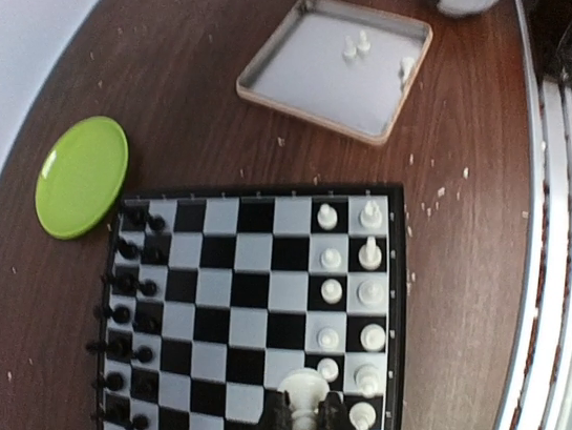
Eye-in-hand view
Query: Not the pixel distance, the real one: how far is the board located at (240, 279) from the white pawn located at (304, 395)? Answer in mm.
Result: 200 millimetres
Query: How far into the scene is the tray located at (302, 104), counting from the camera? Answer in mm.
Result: 350 millimetres
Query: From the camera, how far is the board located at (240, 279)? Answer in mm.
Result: 290 millimetres
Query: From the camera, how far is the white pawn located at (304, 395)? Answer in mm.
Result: 95 millimetres
